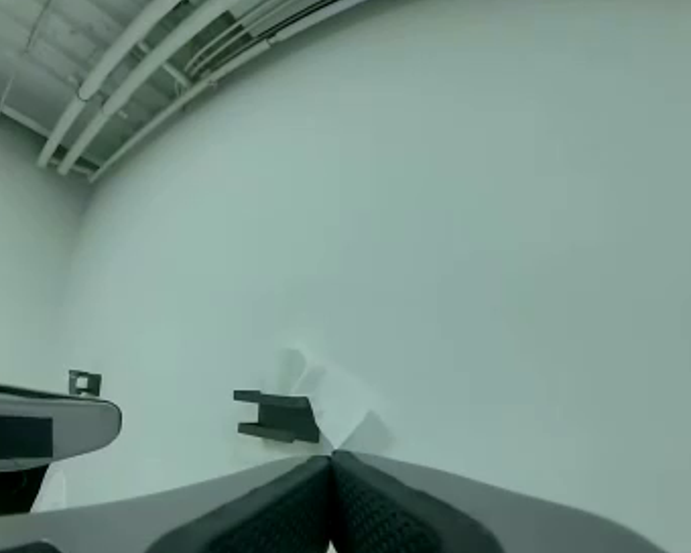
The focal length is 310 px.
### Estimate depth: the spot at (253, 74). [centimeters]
128.6 cm.

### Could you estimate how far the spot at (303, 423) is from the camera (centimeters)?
55.0 cm.

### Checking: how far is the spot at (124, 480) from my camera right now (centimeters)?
79.6 cm.

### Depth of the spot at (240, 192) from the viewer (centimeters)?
96.6 cm.

